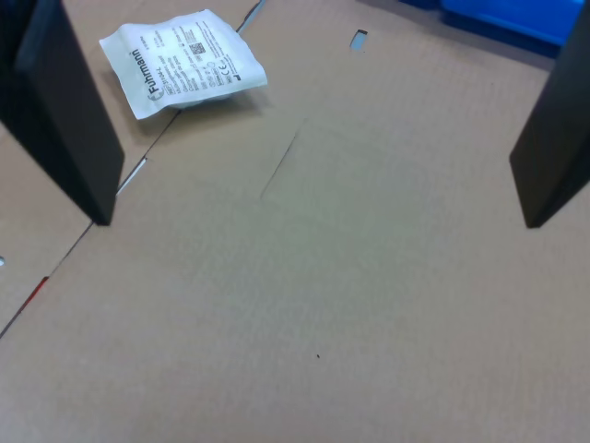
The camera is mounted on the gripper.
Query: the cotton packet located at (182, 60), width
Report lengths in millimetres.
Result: around 83 mm
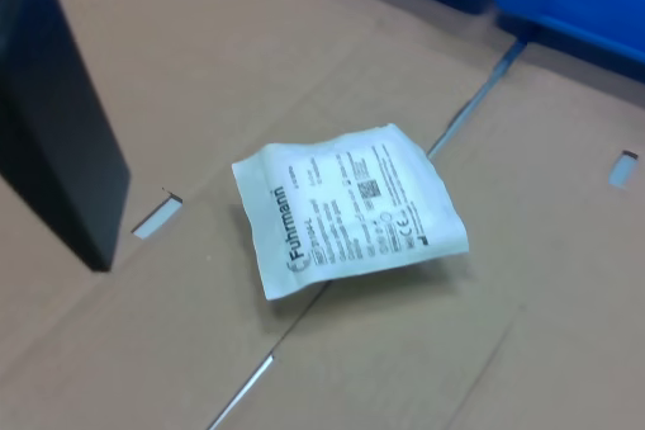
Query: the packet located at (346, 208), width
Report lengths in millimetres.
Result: around 84 mm
